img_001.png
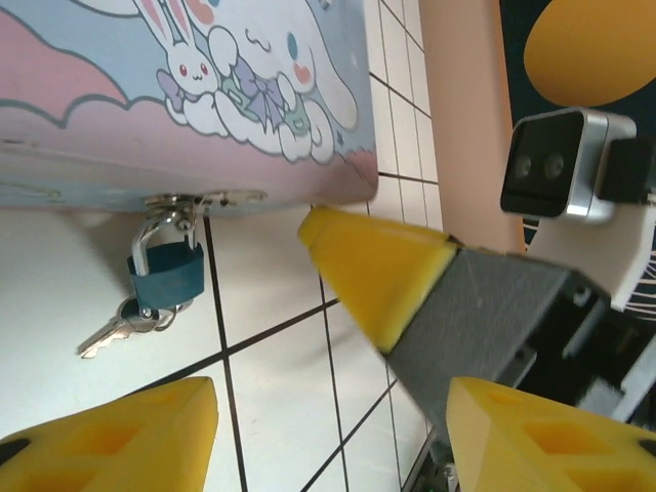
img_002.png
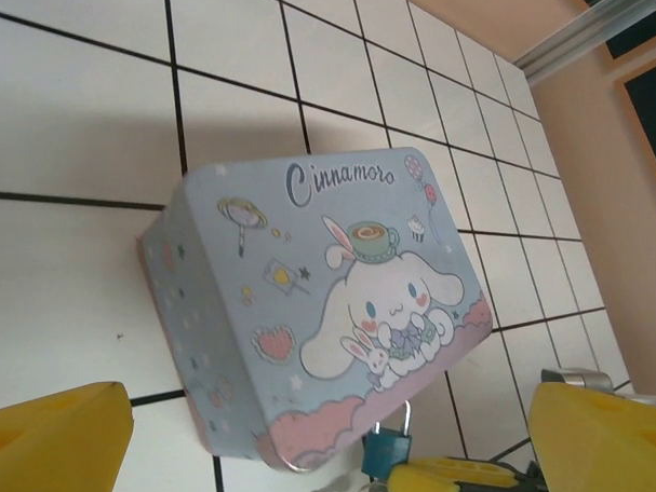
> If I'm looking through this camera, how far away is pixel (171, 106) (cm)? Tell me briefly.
26.2 cm or so.
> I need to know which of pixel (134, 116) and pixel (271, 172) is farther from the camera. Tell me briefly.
Pixel (134, 116) sits farther back.
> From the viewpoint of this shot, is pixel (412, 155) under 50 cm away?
Yes.
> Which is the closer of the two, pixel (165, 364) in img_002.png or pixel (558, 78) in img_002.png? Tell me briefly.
Closer: pixel (165, 364) in img_002.png
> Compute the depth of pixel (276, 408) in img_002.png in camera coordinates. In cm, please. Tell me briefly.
Its depth is about 15.9 cm.
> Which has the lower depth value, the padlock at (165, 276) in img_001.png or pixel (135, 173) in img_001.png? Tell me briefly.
Pixel (135, 173) in img_001.png.
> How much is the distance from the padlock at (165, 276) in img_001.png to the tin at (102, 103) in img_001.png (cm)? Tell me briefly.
About 8.1 cm, straight-line.
